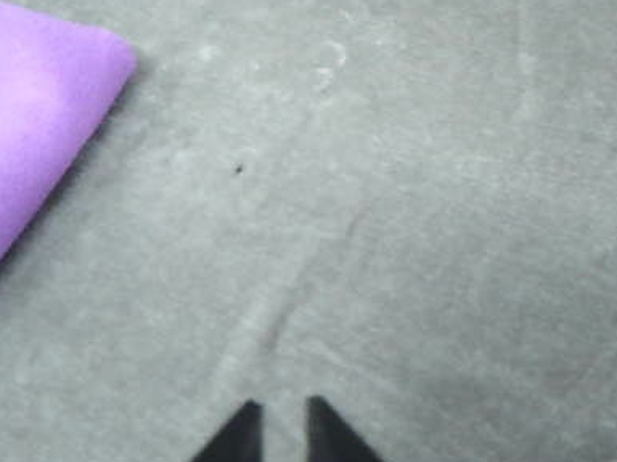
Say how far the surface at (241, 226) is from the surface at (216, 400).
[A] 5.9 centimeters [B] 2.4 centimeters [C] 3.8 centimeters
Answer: A
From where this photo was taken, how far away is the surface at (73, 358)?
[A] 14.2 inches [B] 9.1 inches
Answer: B
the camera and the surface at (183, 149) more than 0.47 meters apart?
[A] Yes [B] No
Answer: B
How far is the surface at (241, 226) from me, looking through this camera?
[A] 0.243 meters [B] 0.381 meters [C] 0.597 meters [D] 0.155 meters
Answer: A
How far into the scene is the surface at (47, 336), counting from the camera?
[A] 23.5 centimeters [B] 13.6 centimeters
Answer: A
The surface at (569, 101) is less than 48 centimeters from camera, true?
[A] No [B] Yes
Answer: B
